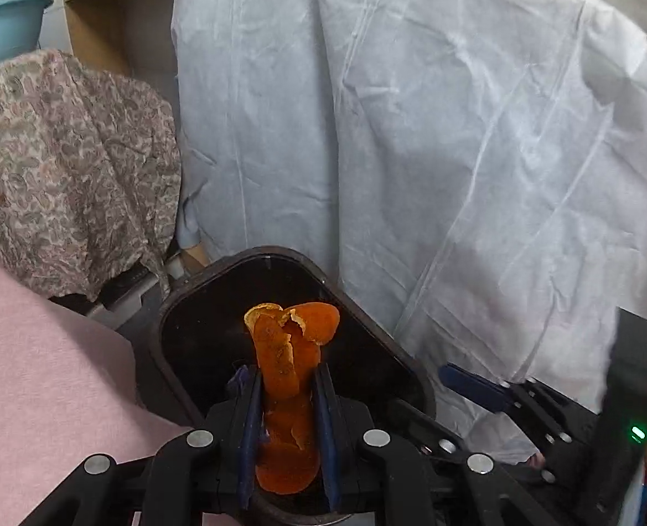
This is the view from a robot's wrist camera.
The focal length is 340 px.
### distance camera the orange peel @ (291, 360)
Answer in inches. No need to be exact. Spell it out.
four inches

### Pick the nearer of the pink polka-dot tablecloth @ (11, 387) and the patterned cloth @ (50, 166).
the pink polka-dot tablecloth

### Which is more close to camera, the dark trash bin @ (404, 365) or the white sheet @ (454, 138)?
the white sheet

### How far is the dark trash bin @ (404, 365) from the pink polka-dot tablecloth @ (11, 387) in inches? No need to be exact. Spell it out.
thirteen inches

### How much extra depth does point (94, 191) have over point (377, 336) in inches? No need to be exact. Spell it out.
nine inches

